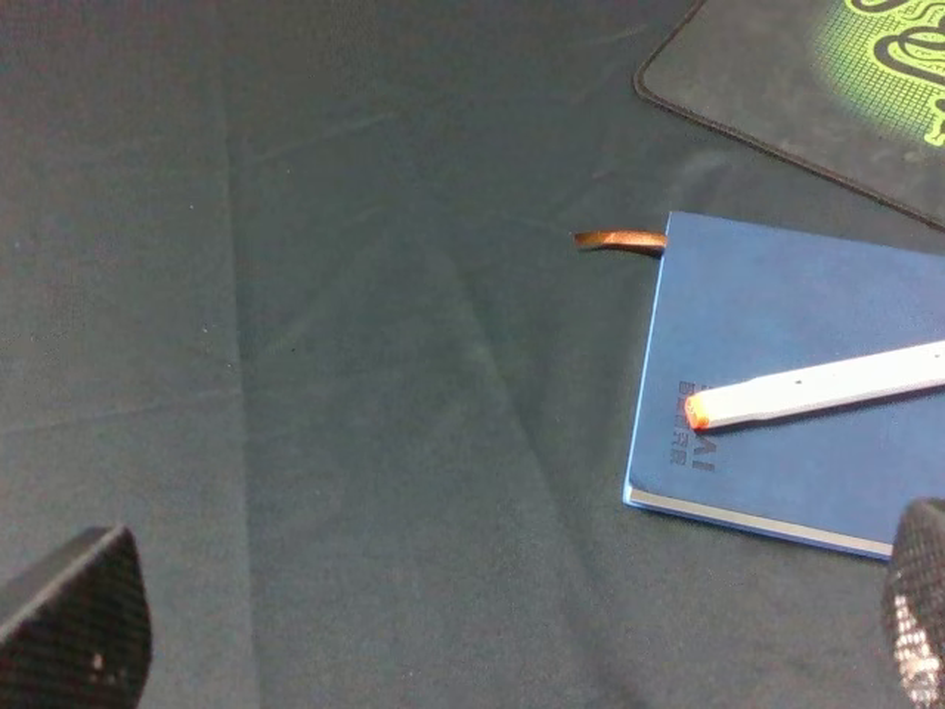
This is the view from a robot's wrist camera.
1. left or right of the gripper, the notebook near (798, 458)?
right
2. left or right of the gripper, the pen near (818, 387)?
right
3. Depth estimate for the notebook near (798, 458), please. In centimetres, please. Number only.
36.7
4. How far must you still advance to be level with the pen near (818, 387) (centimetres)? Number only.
23.4
